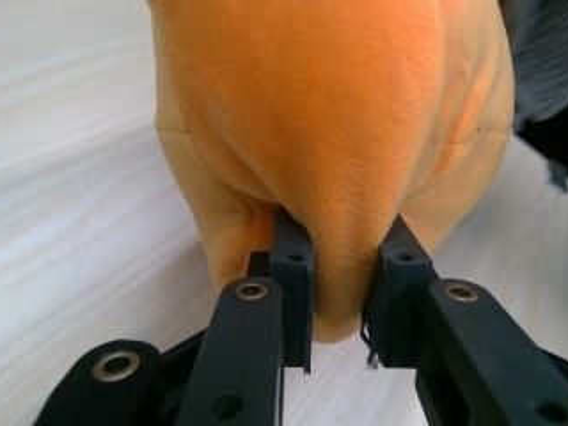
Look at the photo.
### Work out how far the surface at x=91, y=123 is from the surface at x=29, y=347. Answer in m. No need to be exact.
0.12 metres

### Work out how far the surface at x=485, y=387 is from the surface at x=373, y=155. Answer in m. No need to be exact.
0.05 metres

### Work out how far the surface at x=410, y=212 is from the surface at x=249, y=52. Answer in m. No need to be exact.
0.06 metres

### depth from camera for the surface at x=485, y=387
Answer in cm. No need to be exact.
5 centimetres

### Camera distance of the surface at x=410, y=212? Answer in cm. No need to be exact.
11 centimetres

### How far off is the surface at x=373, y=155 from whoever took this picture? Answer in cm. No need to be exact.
8 centimetres

